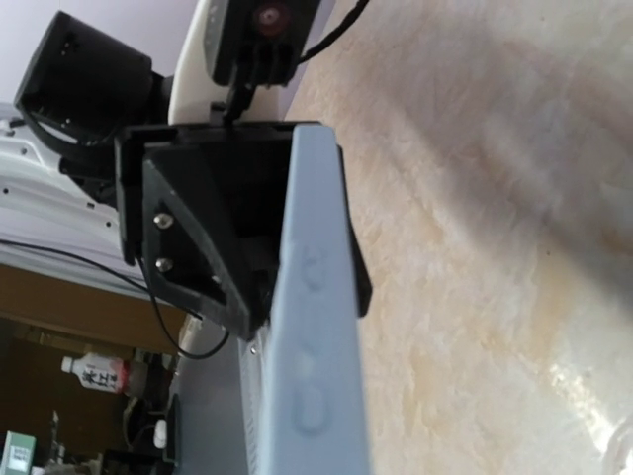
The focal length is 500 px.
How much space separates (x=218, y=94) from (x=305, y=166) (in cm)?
14.4

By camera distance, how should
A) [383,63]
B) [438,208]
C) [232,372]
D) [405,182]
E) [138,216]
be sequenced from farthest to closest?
[232,372] → [383,63] → [405,182] → [438,208] → [138,216]

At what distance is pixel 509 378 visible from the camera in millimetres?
207

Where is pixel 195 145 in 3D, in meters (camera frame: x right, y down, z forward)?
(-0.046, -0.036, 0.193)

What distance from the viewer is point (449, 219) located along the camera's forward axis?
0.281 meters

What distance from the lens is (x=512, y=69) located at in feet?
0.843

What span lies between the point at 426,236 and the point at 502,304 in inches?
3.29

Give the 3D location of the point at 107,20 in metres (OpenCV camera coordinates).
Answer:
(-0.274, -0.292, 0.617)

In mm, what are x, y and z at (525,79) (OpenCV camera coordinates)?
(112, -83, 245)

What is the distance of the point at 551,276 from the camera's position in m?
0.201

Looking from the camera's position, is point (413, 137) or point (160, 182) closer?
point (160, 182)

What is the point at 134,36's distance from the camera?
63.6 cm

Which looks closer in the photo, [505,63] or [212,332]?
[505,63]

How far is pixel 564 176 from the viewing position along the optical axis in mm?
207

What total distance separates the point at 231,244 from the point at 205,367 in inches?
24.45

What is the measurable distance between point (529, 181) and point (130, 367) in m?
0.961

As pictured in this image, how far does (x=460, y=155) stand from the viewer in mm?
286

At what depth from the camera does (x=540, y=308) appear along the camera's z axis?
0.202 m

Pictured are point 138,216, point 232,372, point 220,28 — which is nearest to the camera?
point 220,28

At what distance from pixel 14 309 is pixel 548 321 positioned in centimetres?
174.6

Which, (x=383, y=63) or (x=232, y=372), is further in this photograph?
(x=232, y=372)

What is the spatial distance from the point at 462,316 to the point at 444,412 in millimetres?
49

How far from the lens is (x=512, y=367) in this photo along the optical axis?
8.16 inches
